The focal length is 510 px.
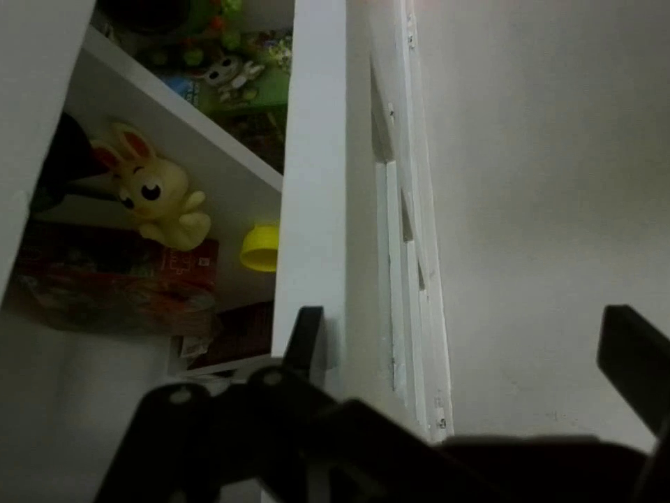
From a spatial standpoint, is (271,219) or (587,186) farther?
(587,186)

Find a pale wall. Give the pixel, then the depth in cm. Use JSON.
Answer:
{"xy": [617, 175], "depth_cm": 62.6}

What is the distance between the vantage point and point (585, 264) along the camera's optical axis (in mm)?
609

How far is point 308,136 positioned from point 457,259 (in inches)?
21.15

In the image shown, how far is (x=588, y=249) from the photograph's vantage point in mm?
613

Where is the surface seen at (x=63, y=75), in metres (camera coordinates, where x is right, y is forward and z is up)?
(-0.145, 0.286, 0.095)

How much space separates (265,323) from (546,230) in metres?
0.39

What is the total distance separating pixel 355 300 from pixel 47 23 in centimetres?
24.2

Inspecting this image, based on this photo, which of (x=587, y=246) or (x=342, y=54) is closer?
(x=342, y=54)

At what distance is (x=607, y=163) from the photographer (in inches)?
25.11

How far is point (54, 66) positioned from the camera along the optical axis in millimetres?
283

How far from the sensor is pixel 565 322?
59.6 centimetres

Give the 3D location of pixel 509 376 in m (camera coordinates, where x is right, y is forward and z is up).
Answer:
(0.211, 0.605, -0.151)

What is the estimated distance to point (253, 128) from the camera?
2.081 ft

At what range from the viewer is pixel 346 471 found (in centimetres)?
8.5

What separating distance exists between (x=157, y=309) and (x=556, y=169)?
1.763 ft

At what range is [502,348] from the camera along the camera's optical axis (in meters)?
0.62

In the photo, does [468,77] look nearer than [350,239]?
No
